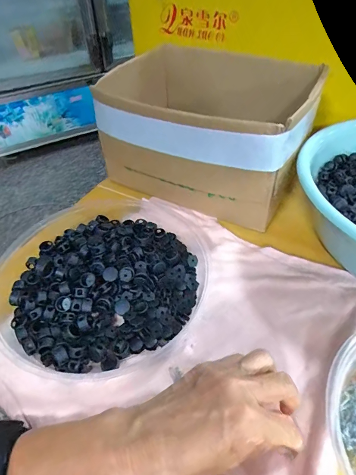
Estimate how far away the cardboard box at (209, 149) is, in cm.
47.7
